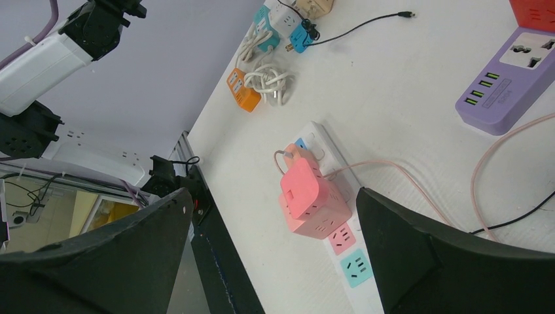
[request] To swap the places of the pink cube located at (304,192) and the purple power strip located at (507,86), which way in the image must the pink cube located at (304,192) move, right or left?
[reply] Right
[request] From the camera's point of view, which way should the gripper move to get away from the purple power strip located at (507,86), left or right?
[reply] Left
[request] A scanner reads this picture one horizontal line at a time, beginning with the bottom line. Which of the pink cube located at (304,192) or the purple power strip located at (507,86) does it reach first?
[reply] The pink cube
